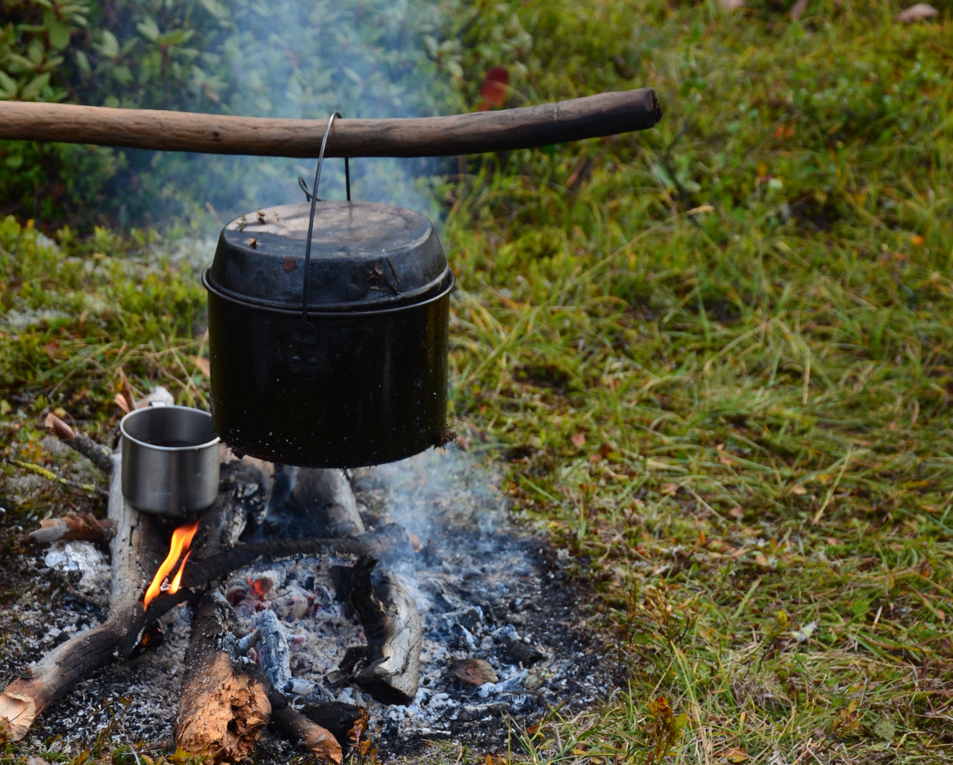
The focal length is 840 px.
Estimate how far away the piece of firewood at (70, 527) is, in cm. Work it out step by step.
Opposite edges: (28, 533), (116, 530)
True size ≈ 30.8 cm
Size in the image = √((116 − 28)² + (533 − 530)²) = 88 px
Depth = focal length × true size ÷ size in the image = 840 × 30.8 ÷ 88 = 294.0 cm
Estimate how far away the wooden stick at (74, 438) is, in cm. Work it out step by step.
Opposite edges: (46, 416), (112, 464)
True size ≈ 32.1 cm
Size in the image = √((112 − 46)² + (464 − 416)²) = 82 px
Depth = focal length × true size ÷ size in the image = 840 × 32.1 ÷ 82 = 328.8 cm
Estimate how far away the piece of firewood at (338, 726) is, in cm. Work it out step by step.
Opposite edges: (307, 703), (351, 744)
True size ≈ 17.5 cm
Size in the image = √((351 − 307)² + (744 − 703)²) = 60 px
Depth = focal length × true size ÷ size in the image = 840 × 17.5 ÷ 60 = 245.0 cm
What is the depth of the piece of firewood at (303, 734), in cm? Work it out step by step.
Opposite edges: (272, 712), (341, 757)
True size ≈ 22.9 cm
Size in the image = √((341 − 272)² + (757 − 712)²) = 82 px
Depth = focal length × true size ÷ size in the image = 840 × 22.9 ÷ 82 = 234.6 cm
